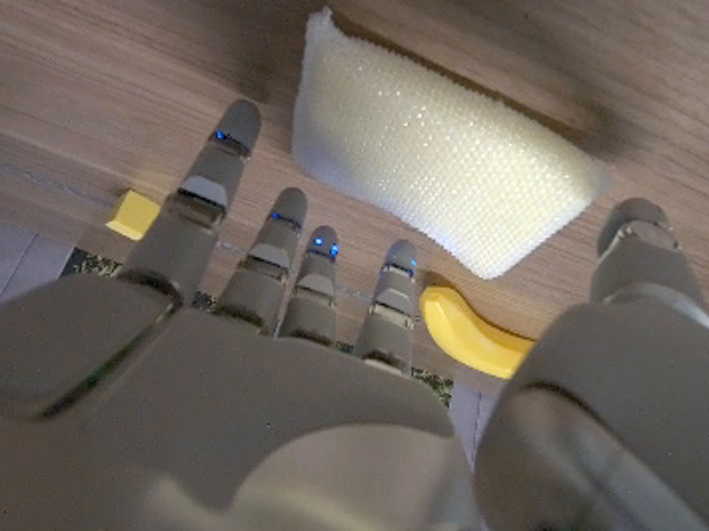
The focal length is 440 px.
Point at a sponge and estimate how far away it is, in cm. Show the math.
Location: (440, 158)
Endpoints: (300, 76), (558, 229)
Size in pixels = sqrt((558 - 300)^2 + (229 - 76)^2) = 300 px
Actual size: about 10.3 cm
Distance = focal length * actual size / size in pixels = 440 * 10.3 / 300 = 15.1 cm
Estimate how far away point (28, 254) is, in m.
0.59
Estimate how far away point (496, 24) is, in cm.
12.4
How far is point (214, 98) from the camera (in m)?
0.20
